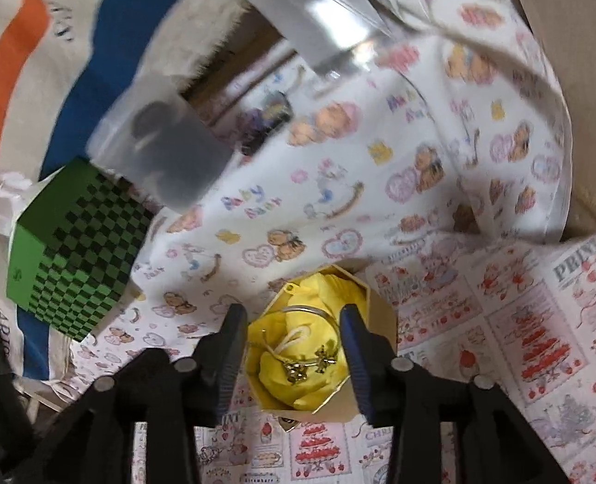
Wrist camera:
Operator: Need to know the nearer one: point (191, 193) or point (140, 248).
Robot: point (191, 193)
Operator: Need to know the nearer one: point (181, 390) or point (448, 220).
Robot: point (181, 390)
Operator: Need to know the nearer one: point (306, 9) or point (342, 256).
Robot: point (306, 9)
Operator: What's the range from the camera to point (166, 74)?
Robot: about 199mm
Operator: Checking: how far is point (166, 74) from point (140, 248)?
Robot: about 183mm
